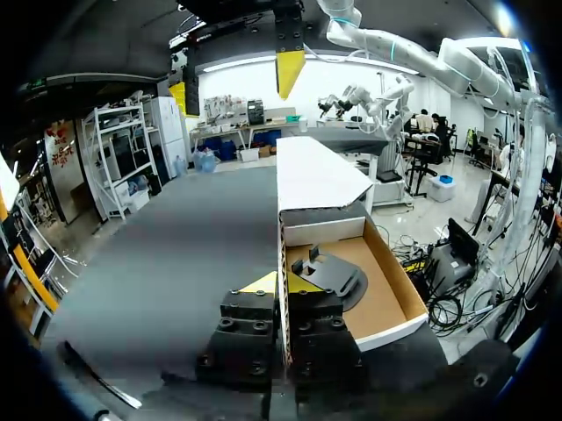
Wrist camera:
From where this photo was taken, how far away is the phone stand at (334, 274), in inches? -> 7.9 in
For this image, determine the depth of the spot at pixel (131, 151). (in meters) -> 2.322 m
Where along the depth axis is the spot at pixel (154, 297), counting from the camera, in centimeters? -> 20.8 cm
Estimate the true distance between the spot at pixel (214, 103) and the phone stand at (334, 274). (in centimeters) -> 535.2 cm
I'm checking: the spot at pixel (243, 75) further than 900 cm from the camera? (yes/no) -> no
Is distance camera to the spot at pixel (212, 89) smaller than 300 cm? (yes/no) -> no
